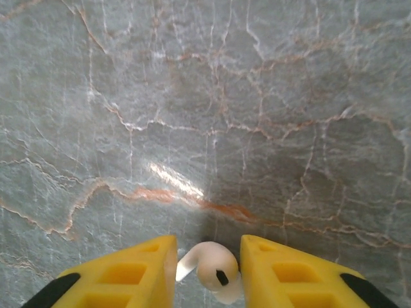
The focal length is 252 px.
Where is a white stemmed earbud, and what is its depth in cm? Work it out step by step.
Location: (215, 269)
Endpoints: (205, 288), (225, 247)
Size in the image = sqrt((225 - 205)^2 + (288 - 247)^2) = 46 px
Actual size ≈ 1.6 cm
Distance = focal length * actual size / size in the image = 252 * 1.6 / 46 = 8.8 cm
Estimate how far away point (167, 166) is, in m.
0.10
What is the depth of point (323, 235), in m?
0.08
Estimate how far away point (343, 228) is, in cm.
8.0
